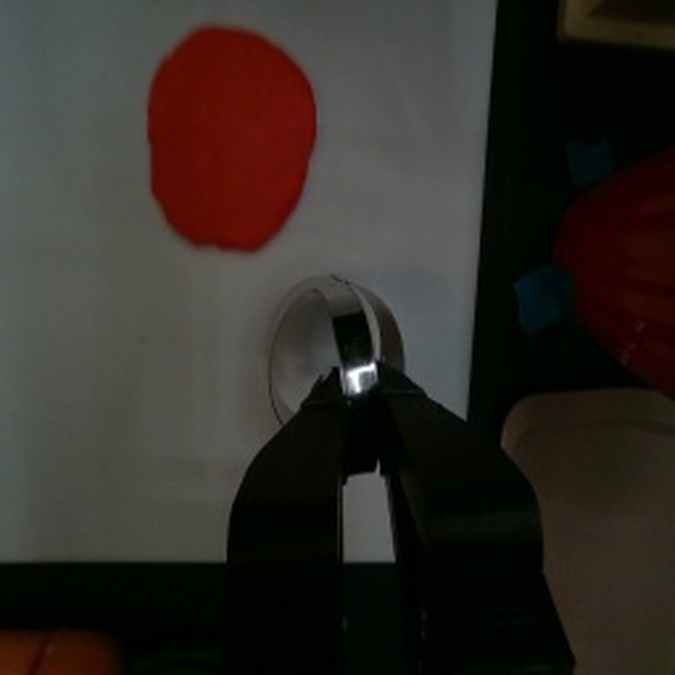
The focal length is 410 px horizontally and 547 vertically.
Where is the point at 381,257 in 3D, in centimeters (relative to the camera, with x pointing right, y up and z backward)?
(2.3, 3.1, -21.4)

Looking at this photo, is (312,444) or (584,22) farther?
(584,22)

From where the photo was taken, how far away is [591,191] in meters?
0.21

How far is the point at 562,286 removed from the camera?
218mm

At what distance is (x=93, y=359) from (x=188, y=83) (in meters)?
0.11

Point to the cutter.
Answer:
(341, 336)

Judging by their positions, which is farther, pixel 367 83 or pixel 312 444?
pixel 367 83

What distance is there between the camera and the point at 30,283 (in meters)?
0.20

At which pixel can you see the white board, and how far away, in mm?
(106, 396), 210 mm

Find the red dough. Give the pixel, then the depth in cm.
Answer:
[233, 138], 19.9 cm

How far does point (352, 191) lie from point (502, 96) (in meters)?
0.09

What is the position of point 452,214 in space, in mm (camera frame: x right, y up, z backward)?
(60, 48, -215)

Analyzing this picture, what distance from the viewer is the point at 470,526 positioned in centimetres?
7.1

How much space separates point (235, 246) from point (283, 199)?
0.097ft

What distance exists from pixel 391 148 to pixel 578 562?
0.21 m

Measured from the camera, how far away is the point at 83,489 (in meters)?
0.21

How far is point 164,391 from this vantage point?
21.3cm

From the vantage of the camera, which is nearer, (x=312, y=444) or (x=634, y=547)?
(x=312, y=444)

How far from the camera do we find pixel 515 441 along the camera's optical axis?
22.8 cm

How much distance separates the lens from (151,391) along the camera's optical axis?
212mm
